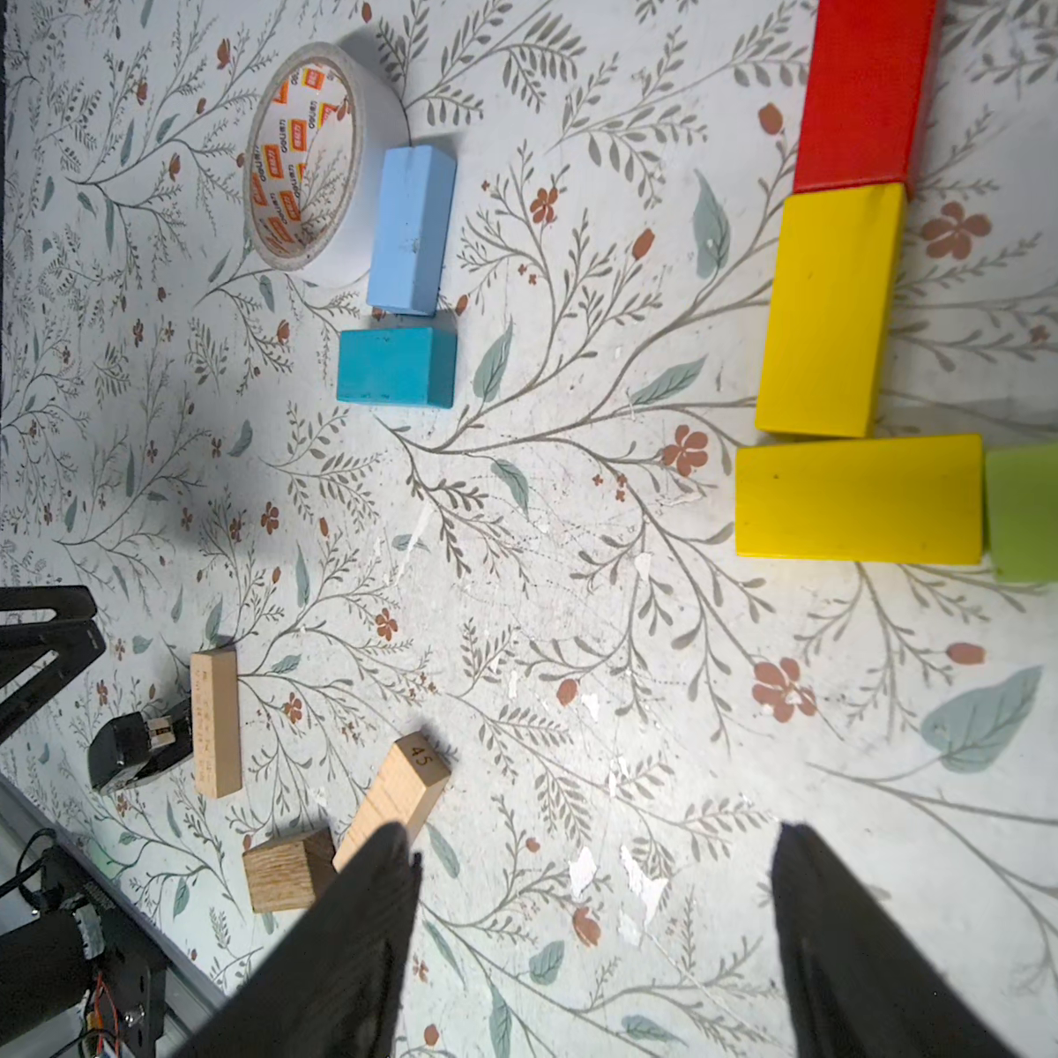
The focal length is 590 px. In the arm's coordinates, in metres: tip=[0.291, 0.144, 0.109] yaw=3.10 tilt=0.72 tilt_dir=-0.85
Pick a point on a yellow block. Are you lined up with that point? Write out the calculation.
Yellow block: at (832, 288)
Spot straight below the gripper: (776, 704)
Offset right in the image ≈ 0.020 m
Offset up in the image ≈ 0.111 m
Image right, in the arm's axes = (cos(yaw), sin(yaw)) = (cos(3.10), sin(3.10)) = (-0.999, 0.042)
Image up, in the arm's axes = (-sin(yaw), cos(yaw)) = (-0.042, -0.999)
Move = offset right × image right + offset up × image up = 0.020 × (-0.999, 0.042) + 0.111 × (-0.042, -0.999) = (-0.025, -0.110) m
New position = tip + move = (0.291, 0.144) + (-0.025, -0.110) = (0.266, 0.034) m
Distance to move = √((-0.025)² + (-0.110)²) = 0.113 m
Lined up (within 0.02 m)? 0.113 ≥ 0.02, so no
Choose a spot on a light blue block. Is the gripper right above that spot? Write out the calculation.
Light blue block: at (415, 196)
Spot straight below the gripper: (776, 704)
Offset right in the image ≈ -0.141 m
Offset up in the image ≈ 0.178 m
Image right, in the arm's axes = (cos(yaw), sin(yaw)) = (cos(3.10), sin(3.10)) = (-0.999, 0.042)
Image up, in the arm's axes = (-sin(yaw), cos(yaw)) = (-0.042, -0.999)
Move = offset right × image right + offset up × image up = -0.141 × (-0.999, 0.042) + 0.178 × (-0.042, -0.999) = (0.133, -0.184) m
New position = tip + move = (0.291, 0.144) + (0.133, -0.184) = (0.424, -0.040) m
Distance to move = √(0.133² + (-0.184)²) = 0.227 m
Lined up (within 0.02 m)? 0.227 ≥ 0.02, so no
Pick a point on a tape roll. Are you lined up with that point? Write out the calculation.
Tape roll: at (327, 126)
Spot straight below the gripper: (776, 704)
Offset right in the image ≈ -0.221 m
Offset up in the image ≈ 0.240 m
Image right, in the arm's axes = (cos(yaw), sin(yaw)) = (cos(3.10), sin(3.10)) = (-0.999, 0.042)
Image up, in the arm's axes = (-sin(yaw), cos(yaw)) = (-0.042, -0.999)
Move = offset right × image right + offset up × image up = -0.221 × (-0.999, 0.042) + 0.240 × (-0.042, -0.999) = (0.211, -0.249) m
New position = tip + move = (0.291, 0.144) + (0.211, -0.249) = (0.502, -0.105) m
Distance to move = √(0.211² + (-0.249)²) = 0.326 m
Lined up (within 0.02 m)? 0.326 ≥ 0.02, so no
